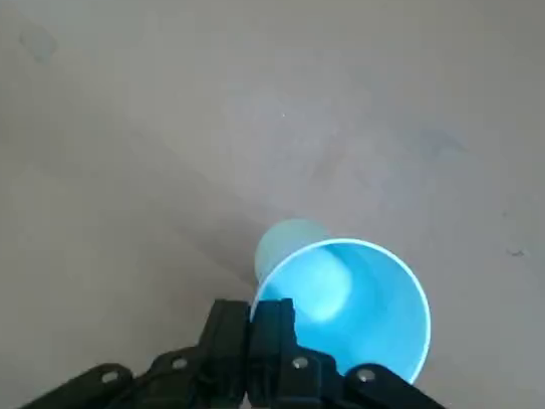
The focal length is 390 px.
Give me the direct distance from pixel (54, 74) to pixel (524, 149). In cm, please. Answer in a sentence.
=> In the real scene, pixel (54, 74) and pixel (524, 149) are separated by 42.2 cm, point to point.
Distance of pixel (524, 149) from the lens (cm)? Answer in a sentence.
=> From the viewpoint of this photo, pixel (524, 149) is 33.9 cm away.
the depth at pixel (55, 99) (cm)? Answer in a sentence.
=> In camera coordinates, pixel (55, 99) has a depth of 34.2 cm.
